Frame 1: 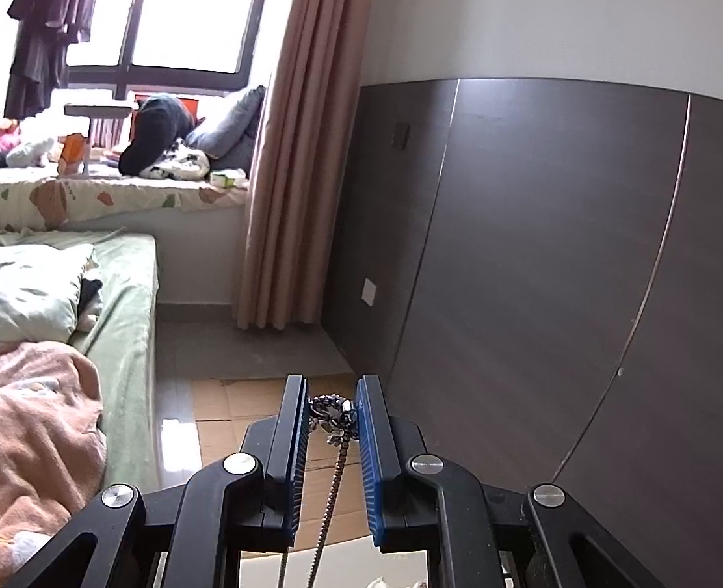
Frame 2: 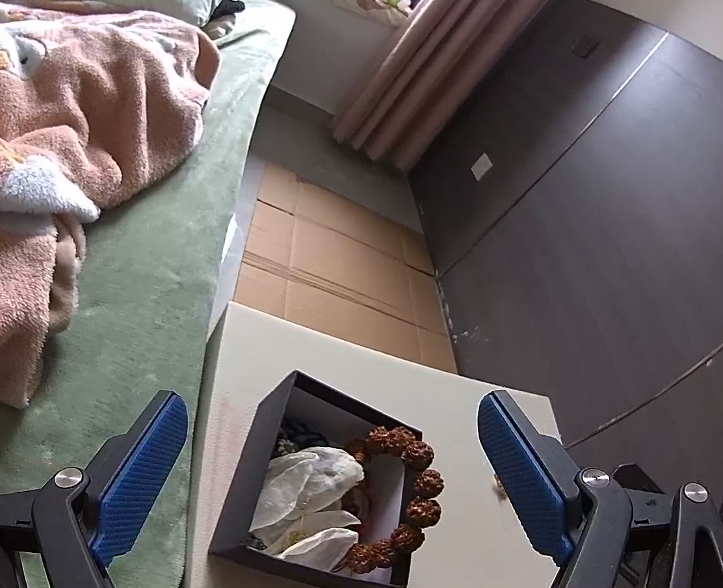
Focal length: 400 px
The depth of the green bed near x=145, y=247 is 11 inches.
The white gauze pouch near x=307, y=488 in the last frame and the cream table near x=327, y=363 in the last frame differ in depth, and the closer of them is the white gauze pouch.
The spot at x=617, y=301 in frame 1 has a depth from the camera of 26 inches.
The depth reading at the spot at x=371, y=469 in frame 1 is 3 inches.
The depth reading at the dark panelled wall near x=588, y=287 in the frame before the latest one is 29 inches.
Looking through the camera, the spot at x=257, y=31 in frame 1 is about 84 inches away.
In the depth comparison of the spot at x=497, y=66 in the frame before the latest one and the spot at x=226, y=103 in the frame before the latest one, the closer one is the spot at x=497, y=66 in the frame before the latest one.
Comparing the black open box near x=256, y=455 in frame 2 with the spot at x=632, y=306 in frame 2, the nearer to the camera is the black open box near x=256, y=455 in frame 2.
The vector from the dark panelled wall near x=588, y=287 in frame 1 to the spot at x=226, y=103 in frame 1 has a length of 72 inches.
